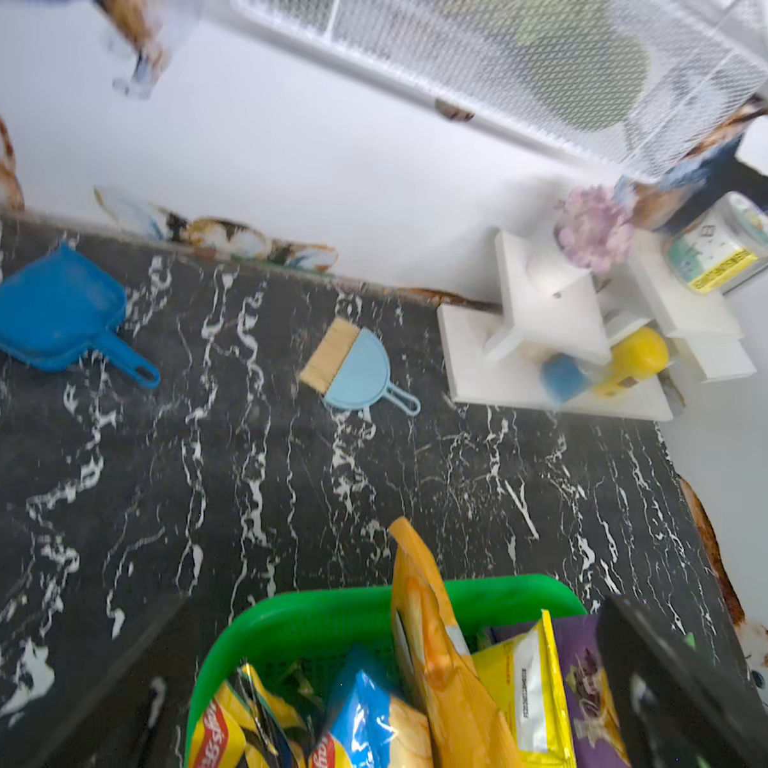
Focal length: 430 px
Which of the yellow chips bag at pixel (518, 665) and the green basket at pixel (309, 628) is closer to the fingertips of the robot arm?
the yellow chips bag

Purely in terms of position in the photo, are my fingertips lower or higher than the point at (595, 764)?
higher

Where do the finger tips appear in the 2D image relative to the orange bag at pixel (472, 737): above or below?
above

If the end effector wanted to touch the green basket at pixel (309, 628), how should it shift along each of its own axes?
3.0 inches to the left / 9.8 inches down / 6.6 inches forward

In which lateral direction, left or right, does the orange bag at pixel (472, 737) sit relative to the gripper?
right

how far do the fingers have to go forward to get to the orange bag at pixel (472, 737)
2.4 inches

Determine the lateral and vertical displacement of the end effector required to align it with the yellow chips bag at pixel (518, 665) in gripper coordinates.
3.1 inches to the right / 8.0 inches down

